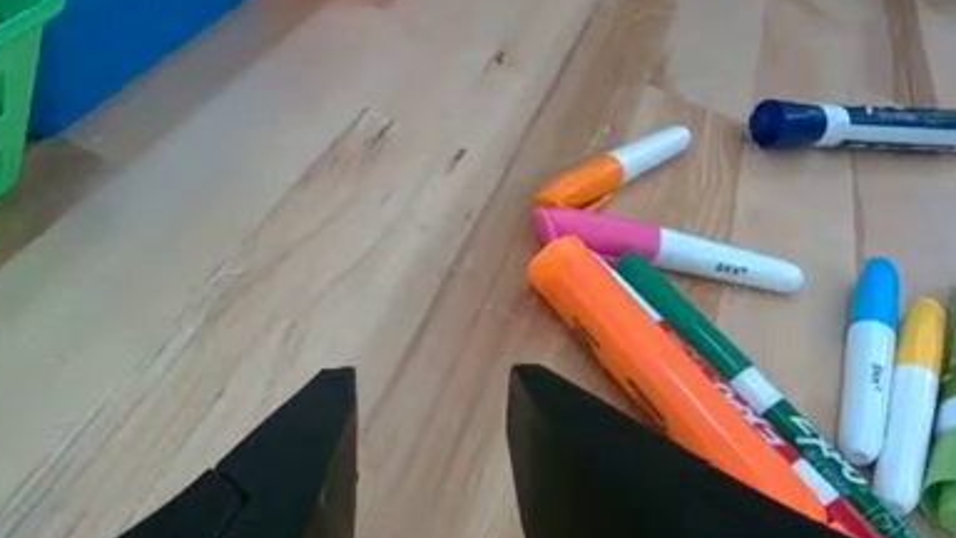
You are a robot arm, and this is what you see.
Would pushing the pink marker at (618, 235) toward the gripper mean moving it rightward in the camera's view?
no
Would pushing the orange marker at (601, 312) toward the gripper mean moving it rightward in the camera's view?
no
